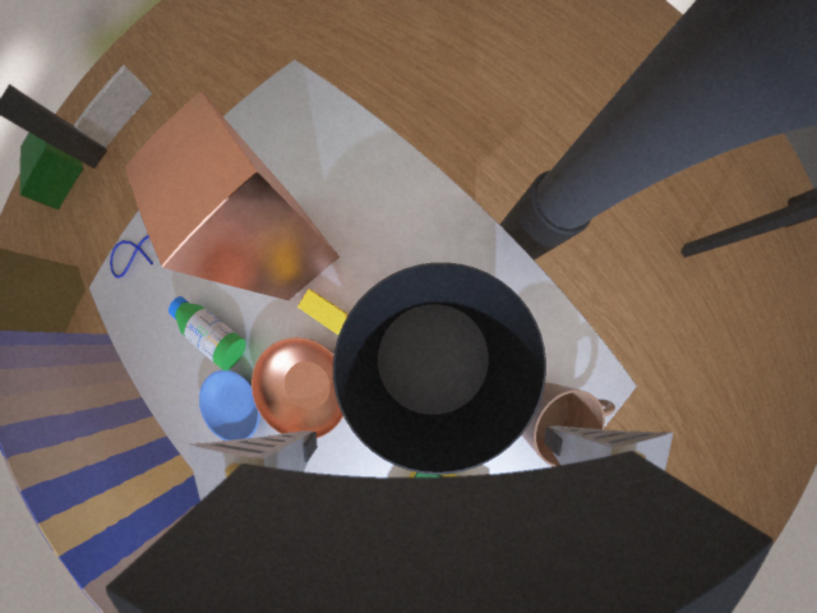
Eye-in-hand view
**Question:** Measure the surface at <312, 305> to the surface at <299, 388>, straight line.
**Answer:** 0.10 meters

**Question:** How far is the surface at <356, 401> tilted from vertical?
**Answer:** 11 degrees

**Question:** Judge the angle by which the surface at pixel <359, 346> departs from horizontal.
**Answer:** 78 degrees

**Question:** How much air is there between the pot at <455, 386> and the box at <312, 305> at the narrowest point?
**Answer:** 0.04 meters

